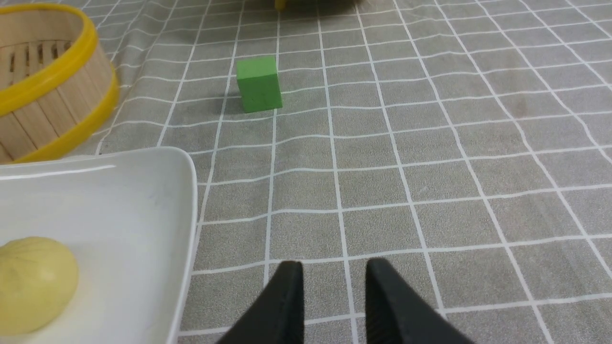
Out of the plate at (158,191) and the cube at (259,84), the one further from the camera is the cube.
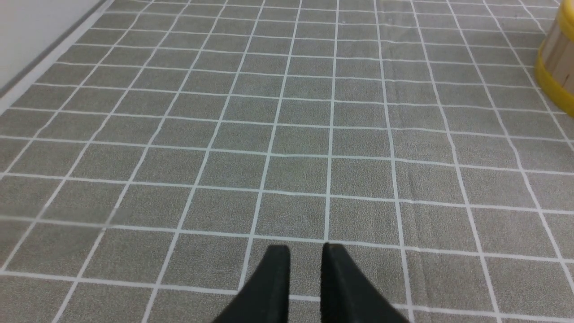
Out of the surface at (197,41) and the basket at (555,67), the one further from the camera is the surface at (197,41).
